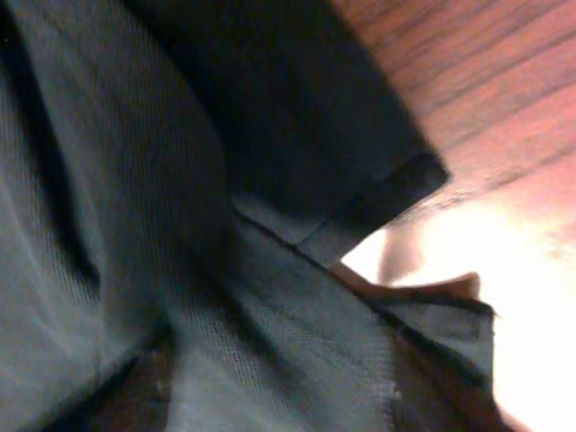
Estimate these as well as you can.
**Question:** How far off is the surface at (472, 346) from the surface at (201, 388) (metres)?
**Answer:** 0.082

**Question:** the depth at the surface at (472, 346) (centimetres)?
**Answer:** 10.7

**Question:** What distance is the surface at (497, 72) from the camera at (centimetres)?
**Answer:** 7.8

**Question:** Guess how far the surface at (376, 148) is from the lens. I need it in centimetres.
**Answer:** 8.7

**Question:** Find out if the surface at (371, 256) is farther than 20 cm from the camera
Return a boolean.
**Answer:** false

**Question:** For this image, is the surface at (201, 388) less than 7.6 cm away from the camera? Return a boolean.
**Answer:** false

